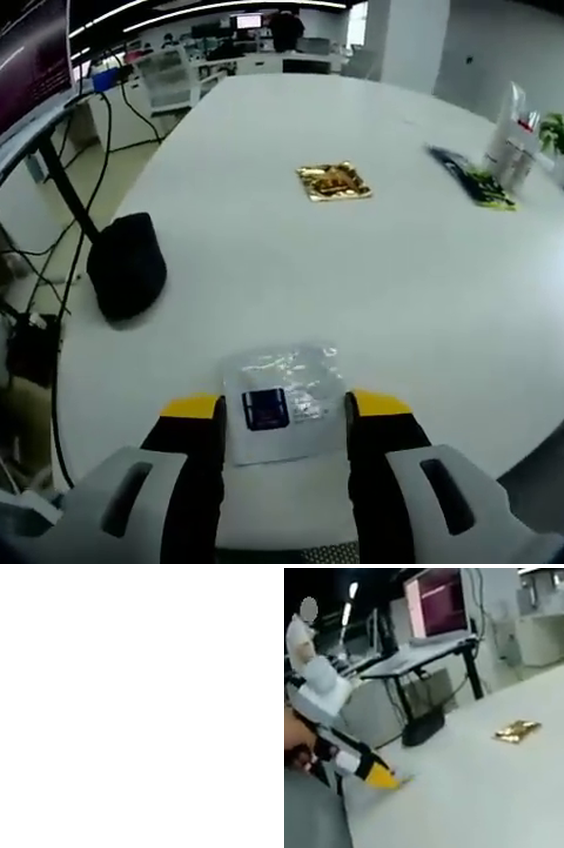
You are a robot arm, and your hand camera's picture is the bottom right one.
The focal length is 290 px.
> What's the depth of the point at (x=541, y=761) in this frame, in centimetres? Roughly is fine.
32
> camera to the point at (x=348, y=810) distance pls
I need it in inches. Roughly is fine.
16
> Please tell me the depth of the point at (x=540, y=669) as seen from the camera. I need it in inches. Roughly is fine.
135
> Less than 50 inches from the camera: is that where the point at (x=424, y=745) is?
yep
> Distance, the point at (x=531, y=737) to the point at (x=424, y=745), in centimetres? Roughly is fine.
20
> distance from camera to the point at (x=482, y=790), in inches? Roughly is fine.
12
